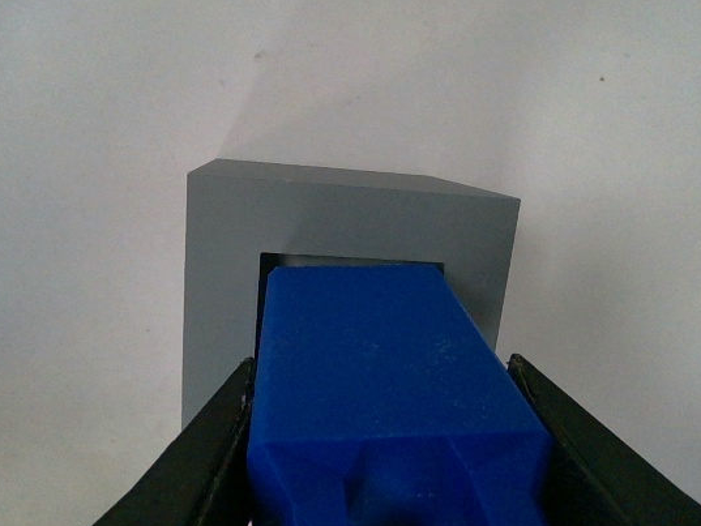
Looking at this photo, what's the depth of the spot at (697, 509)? 66 mm
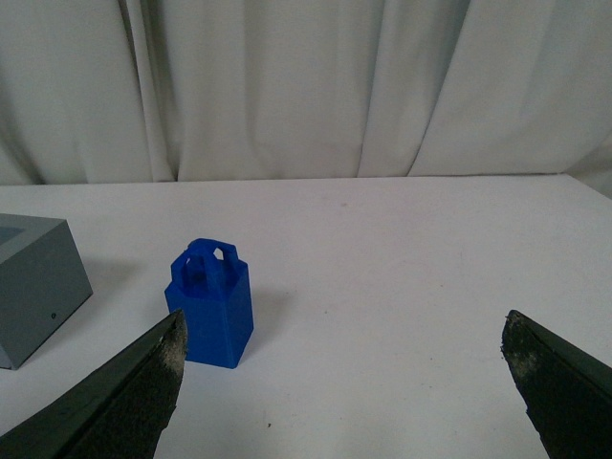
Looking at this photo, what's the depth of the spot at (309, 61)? 500 mm
